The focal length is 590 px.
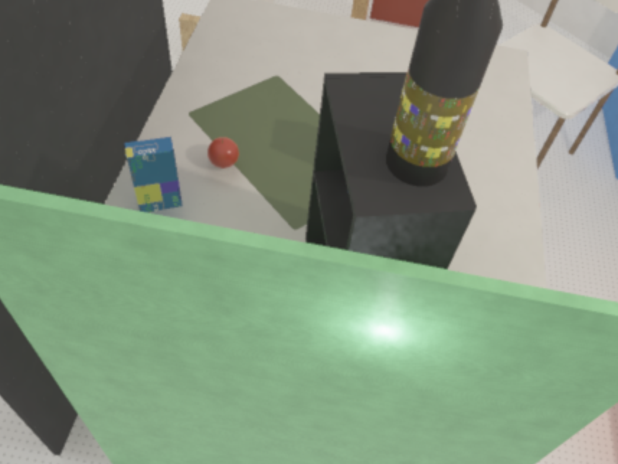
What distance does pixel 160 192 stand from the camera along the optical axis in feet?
4.07

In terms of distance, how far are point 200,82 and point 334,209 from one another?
693 millimetres

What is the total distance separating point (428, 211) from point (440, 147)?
8.6 cm

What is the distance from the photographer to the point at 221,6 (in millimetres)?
1740

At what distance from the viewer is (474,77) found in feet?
2.12

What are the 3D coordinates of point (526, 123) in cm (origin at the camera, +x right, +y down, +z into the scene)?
(57.8, -29.1, 154.3)

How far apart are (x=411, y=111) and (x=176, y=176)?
0.65 meters

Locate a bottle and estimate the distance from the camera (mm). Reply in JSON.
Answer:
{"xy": [447, 69], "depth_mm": 635}

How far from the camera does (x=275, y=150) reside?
1.42 meters

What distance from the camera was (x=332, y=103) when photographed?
0.88 metres

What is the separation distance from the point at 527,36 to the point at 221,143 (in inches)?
65.77

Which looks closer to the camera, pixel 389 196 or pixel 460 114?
pixel 460 114

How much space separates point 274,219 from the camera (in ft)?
4.25

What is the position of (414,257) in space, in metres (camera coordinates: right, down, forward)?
(0.151, 0.035, 0.849)

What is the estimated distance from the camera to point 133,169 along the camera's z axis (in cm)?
116.6

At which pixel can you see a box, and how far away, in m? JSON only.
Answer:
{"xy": [154, 173], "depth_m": 1.192}

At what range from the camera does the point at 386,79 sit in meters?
0.92

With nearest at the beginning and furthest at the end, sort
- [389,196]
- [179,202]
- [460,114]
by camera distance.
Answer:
[460,114], [389,196], [179,202]
